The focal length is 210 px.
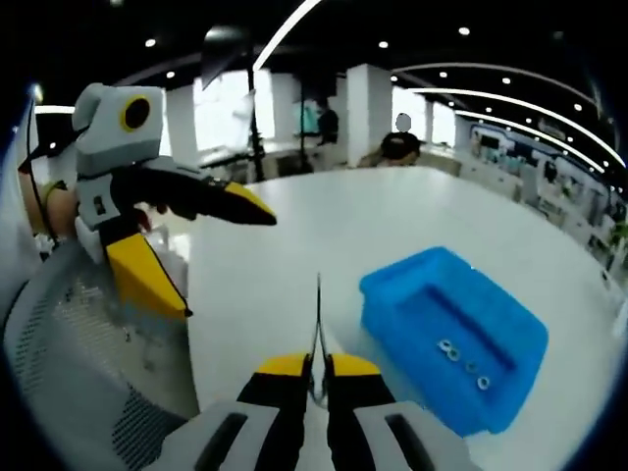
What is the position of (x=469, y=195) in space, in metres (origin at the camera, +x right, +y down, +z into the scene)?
(0.563, -0.210, 0.592)

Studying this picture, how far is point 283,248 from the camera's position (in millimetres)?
318

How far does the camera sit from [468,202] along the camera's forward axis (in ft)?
1.71

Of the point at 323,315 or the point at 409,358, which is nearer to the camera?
the point at 409,358

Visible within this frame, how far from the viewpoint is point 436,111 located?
4112 mm

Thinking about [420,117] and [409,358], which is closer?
[409,358]

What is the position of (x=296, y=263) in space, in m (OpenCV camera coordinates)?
(-0.027, 0.015, 0.284)

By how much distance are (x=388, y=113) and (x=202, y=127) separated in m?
3.66

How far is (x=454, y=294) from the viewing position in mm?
192

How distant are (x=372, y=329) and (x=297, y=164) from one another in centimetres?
250.1

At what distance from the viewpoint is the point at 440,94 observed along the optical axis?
143.50 inches

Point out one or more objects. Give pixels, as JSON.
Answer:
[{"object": "tweezers", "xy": [319, 315]}]

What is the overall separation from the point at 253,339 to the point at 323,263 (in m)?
0.14

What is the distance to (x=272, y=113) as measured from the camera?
3.42m

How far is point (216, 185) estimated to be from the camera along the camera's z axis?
14.3 centimetres

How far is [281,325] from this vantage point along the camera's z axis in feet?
0.65

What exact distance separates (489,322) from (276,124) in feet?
14.62

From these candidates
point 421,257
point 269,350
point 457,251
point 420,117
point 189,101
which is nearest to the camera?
point 269,350
